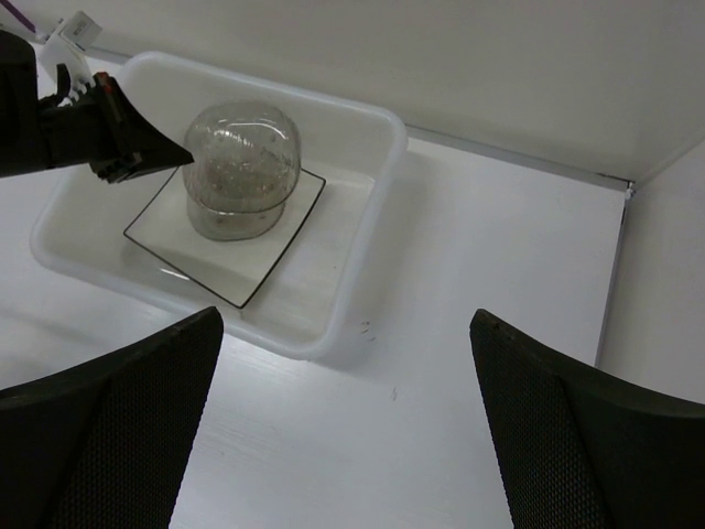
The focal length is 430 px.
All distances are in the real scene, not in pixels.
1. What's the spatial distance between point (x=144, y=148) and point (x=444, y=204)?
about 388 millimeters
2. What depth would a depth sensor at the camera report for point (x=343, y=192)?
about 627 millimeters
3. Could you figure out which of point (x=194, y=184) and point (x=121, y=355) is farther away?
point (x=194, y=184)
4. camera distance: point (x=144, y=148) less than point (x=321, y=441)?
yep
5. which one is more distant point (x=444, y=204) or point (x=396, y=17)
point (x=444, y=204)
